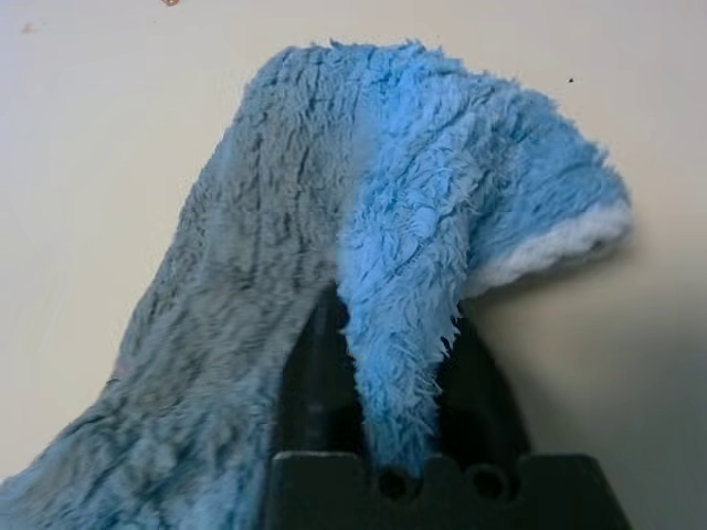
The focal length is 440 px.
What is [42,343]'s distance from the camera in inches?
5.28

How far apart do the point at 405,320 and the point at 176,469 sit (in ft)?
0.210

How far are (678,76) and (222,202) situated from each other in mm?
132

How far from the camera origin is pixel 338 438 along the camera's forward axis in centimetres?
7.6

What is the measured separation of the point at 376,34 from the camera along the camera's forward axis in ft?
0.481

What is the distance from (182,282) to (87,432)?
4.5 cm

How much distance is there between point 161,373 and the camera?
11.4 centimetres

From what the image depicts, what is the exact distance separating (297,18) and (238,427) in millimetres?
142

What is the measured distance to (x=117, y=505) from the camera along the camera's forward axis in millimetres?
97

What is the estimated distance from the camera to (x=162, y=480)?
0.099 m

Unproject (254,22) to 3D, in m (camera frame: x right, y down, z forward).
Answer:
(-0.036, -0.093, 0.165)

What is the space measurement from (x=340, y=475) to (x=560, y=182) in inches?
3.38

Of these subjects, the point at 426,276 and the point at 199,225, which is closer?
the point at 426,276

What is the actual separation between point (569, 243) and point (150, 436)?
112 mm

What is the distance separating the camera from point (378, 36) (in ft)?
0.480

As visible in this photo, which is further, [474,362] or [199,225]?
[199,225]

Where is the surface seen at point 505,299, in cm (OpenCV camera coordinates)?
(4.2, 0.9, 11.6)

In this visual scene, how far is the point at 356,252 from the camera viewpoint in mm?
101

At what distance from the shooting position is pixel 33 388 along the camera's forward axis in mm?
129

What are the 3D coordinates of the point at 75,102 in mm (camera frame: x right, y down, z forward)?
(-111, -66, 175)

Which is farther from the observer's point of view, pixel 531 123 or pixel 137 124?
pixel 137 124
